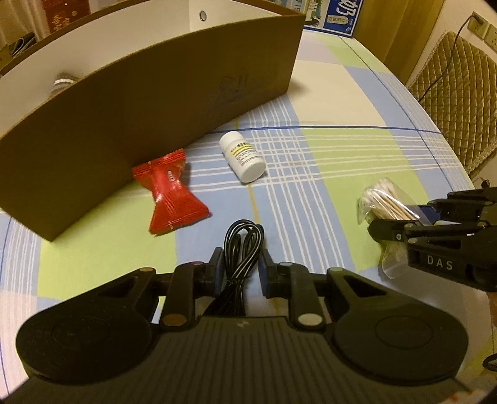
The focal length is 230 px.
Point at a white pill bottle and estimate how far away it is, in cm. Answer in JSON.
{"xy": [242, 160], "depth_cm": 20.0}
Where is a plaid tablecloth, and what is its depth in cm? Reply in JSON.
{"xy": [326, 149], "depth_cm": 24.7}
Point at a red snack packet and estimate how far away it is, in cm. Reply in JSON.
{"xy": [170, 194], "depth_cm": 17.5}
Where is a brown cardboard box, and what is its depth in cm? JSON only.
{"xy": [149, 124], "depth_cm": 17.4}
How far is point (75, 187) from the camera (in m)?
0.154
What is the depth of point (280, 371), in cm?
4.1
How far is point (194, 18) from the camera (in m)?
0.316
